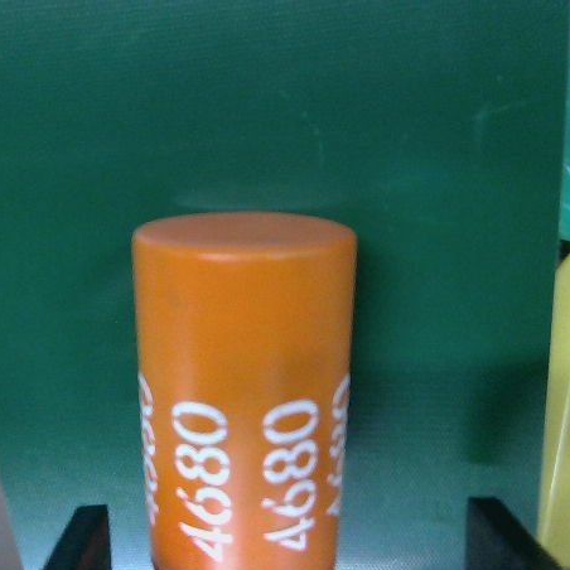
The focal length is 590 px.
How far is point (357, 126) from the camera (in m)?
0.129
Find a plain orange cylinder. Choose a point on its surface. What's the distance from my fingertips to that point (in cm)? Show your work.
Where the fingertips would meet: at (284, 513), depth: about 16.0 cm
Plain orange cylinder: at (245, 293), depth: about 10.7 cm
Ahead = object depth - fingertip depth = 10.7 - 16.0 = -5.3 cm
Right of the fingertips: about -1.1 cm
Down from the fingertips: about -5.9 cm
Straight-line distance = sqrt(ahead^2 + right^2 + down^2) = sqrt((-5.3)^2 + (-1.1)^2 + (-5.9)^2) = 8.0 cm
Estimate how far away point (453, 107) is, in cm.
12.5
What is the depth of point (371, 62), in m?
0.124
